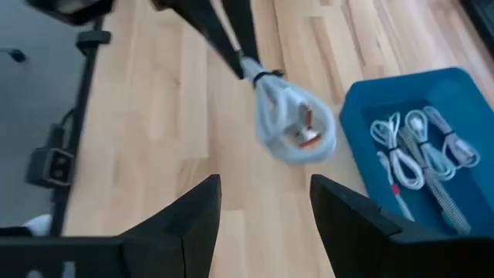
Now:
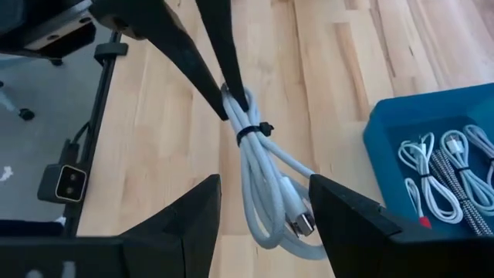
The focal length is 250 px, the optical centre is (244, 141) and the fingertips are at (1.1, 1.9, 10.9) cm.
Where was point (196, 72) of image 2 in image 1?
[219, 35]
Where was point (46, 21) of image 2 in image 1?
out of view
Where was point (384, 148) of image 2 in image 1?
[358, 126]
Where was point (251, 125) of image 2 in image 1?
[264, 72]
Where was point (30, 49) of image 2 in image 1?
[61, 12]
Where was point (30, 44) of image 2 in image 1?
[63, 6]
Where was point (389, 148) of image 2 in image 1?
[363, 125]
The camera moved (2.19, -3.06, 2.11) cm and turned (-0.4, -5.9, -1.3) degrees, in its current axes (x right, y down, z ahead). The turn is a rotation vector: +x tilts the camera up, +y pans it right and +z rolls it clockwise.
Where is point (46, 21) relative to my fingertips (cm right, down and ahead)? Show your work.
Same point in image 1: out of view, so can't triangulate
Estimated depth ≈ 12.3 cm
Right of the camera ≈ -9.9 cm
Down from the camera ≈ -6.0 cm
From the fingertips = (right, down, depth) - fingertips = (-9.9, -6.0, 12.3) - (1.1, 1.9, 10.9) = (-11.0, -7.9, 1.4) cm
Between the fingers? no
